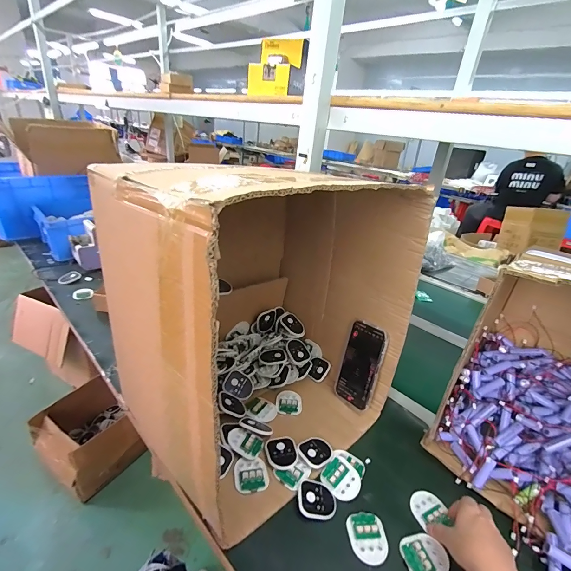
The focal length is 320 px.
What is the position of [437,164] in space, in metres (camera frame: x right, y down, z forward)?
(0.533, -0.425, 1.113)

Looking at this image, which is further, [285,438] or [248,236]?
[248,236]

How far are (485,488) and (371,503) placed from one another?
0.187 meters

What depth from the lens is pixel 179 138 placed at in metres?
2.597

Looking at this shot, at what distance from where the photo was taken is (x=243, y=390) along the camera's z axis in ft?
2.024

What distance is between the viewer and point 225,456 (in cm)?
48.9

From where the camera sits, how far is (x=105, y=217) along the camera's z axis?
452 millimetres

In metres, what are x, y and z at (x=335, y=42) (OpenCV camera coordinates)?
(0.091, -0.442, 0.577)

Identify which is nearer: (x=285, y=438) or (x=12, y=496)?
(x=285, y=438)

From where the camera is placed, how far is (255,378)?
647mm

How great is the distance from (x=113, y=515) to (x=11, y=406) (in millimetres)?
865

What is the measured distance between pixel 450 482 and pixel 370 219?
1.452 ft

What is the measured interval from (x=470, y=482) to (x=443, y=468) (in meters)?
0.041

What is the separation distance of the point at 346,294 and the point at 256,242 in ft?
0.704

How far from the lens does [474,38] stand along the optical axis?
96.8 centimetres

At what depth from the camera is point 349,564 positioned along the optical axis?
0.403 meters

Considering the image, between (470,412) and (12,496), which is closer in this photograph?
(470,412)

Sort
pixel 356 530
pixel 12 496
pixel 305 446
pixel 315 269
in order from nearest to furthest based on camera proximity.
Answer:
1. pixel 356 530
2. pixel 305 446
3. pixel 315 269
4. pixel 12 496

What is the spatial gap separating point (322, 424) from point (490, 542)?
0.914ft

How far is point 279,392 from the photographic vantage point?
2.075 feet

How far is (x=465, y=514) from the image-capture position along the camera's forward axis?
39.8 centimetres

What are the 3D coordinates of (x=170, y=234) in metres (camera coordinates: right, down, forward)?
(-0.097, -0.043, 0.267)

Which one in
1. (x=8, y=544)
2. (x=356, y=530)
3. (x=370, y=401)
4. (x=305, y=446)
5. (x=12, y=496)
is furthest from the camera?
(x=12, y=496)
